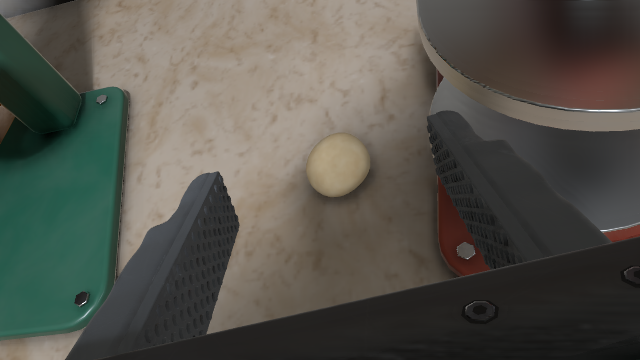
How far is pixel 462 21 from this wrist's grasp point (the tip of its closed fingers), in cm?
11.5

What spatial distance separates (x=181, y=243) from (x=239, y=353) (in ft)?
0.231

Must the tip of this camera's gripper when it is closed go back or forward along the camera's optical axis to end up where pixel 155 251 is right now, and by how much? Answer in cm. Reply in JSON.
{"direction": "back", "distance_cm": 5.1}

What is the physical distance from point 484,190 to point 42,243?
0.389m

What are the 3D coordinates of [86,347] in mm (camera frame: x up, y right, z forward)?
(-34, -48, 103)

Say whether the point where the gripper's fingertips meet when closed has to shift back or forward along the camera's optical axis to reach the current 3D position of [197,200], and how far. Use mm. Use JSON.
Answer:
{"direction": "back", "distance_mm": 23}

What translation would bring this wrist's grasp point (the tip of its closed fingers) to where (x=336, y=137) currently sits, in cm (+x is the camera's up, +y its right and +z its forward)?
(2.8, 0.9, 17.4)

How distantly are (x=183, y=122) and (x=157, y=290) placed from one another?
35.6 cm

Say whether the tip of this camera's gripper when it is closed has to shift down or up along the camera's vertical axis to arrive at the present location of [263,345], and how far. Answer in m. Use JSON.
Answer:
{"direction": "down", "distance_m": 0.026}

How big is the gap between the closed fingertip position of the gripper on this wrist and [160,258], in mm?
75

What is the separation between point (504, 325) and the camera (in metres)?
0.063

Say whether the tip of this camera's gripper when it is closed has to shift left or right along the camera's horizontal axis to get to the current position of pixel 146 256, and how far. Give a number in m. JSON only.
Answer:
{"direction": "left", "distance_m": 0.050}

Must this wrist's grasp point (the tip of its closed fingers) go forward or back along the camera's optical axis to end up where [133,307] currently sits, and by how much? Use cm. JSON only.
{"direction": "back", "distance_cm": 7.4}

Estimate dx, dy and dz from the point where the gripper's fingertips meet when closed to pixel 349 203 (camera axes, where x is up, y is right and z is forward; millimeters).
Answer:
(-20, 18, 179)

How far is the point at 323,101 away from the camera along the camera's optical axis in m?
0.424

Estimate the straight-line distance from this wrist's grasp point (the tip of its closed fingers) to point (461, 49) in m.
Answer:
0.099

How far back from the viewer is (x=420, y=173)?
0.362 m

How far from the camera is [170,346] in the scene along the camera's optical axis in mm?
78

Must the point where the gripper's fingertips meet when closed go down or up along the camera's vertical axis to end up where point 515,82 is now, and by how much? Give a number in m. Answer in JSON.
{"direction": "up", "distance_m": 0.039}

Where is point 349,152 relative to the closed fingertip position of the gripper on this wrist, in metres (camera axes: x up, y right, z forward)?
(0.016, 0.017, 0.161)
